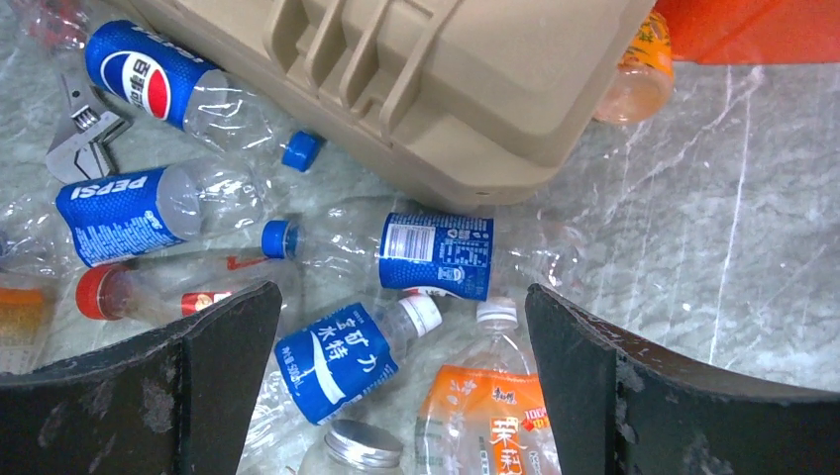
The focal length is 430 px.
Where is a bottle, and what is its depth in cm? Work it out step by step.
Location: (158, 76)
Edges: (146, 111), (180, 48)
Apparent size = √((180 − 146)² + (111 − 48)²) = 72 px
Real size ≈ 5.4 cm
Depth = focal length × real size ÷ apparent size = 430 × 5.4 ÷ 72 = 32.2 cm
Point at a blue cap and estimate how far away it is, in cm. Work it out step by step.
Location: (304, 143)
Edges: (294, 168), (309, 134)
Apparent size = √((309 − 294)² + (168 − 134)²) = 37 px
Real size ≈ 3.0 cm
Depth = focal length × real size ÷ apparent size = 430 × 3.0 ÷ 37 = 34.9 cm
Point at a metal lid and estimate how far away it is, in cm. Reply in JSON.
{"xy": [363, 444], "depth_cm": 27.2}
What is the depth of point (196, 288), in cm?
29.3
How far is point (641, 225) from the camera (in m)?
0.370
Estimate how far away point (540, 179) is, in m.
0.173
